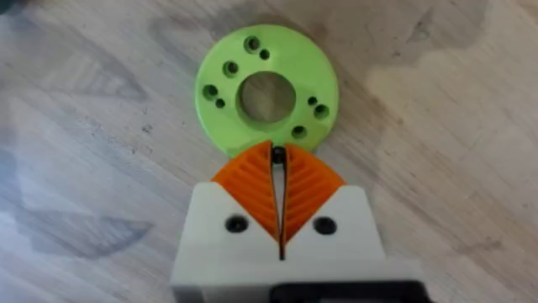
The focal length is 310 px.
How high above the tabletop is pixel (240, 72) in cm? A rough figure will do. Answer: 4 centimeters
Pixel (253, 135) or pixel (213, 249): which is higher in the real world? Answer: pixel (213, 249)
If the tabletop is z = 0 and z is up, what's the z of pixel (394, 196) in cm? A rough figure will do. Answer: 0 centimeters
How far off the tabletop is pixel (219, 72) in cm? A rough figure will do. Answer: 4 centimeters
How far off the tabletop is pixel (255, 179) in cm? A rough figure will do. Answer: 9 centimeters
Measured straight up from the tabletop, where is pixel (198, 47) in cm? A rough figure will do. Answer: 0 centimeters
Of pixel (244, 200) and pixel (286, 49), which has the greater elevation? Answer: pixel (244, 200)
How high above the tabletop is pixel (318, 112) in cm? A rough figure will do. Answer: 4 centimeters
